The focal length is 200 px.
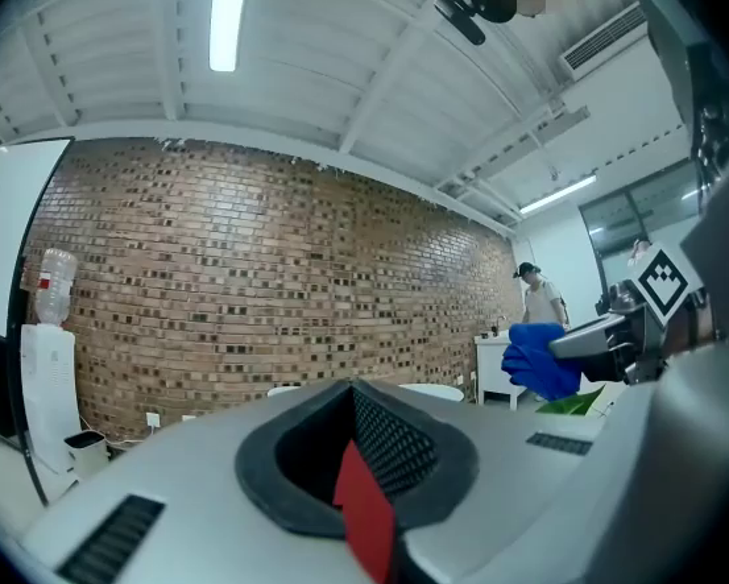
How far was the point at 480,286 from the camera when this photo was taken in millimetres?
2788

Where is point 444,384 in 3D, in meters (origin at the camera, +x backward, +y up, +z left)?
(-2.108, -1.048, -0.906)

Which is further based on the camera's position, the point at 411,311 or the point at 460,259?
the point at 460,259

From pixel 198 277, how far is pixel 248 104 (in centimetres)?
184.0

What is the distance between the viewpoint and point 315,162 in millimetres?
1797

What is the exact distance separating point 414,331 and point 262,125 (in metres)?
2.801

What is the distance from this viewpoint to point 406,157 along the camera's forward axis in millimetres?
2344

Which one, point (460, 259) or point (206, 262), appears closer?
point (206, 262)

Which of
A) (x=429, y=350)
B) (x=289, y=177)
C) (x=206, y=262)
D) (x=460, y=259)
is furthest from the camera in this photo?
(x=460, y=259)

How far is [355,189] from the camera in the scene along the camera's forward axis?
1.964 meters

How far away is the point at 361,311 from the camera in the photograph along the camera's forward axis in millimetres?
1740

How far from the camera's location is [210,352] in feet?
3.693

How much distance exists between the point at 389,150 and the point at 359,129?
0.636 m

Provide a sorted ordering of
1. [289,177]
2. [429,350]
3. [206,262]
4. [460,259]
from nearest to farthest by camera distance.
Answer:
[206,262] < [289,177] < [429,350] < [460,259]

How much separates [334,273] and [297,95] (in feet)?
6.048

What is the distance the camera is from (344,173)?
76.46 inches

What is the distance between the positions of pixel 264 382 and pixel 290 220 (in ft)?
4.215

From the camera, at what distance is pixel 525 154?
194.9 cm

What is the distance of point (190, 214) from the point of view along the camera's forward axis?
1172mm

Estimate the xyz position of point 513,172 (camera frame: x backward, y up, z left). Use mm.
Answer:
(-2487, 1874, -2418)

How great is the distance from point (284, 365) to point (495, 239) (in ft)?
13.096

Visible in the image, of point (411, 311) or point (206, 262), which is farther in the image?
point (411, 311)

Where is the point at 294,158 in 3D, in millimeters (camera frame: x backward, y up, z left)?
(-1687, 1323, 692)
